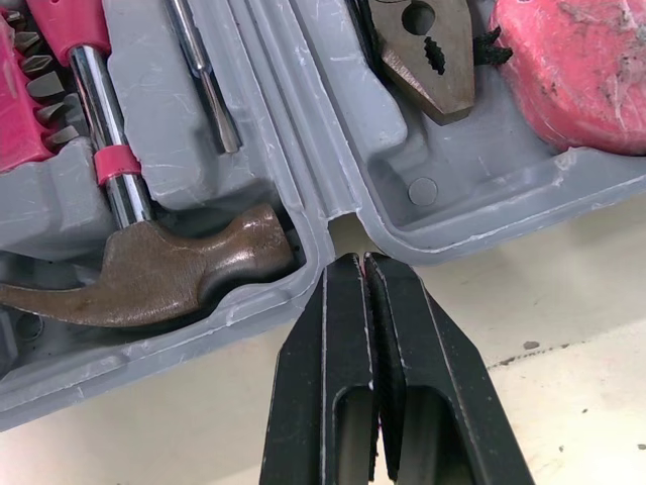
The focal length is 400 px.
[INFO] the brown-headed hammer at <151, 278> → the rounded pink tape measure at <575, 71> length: 12 centimetres
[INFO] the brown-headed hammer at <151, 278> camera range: 10 centimetres
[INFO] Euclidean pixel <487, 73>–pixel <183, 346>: 11 centimetres
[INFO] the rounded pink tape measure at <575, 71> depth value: 9 centimetres
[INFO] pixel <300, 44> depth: 10 centimetres
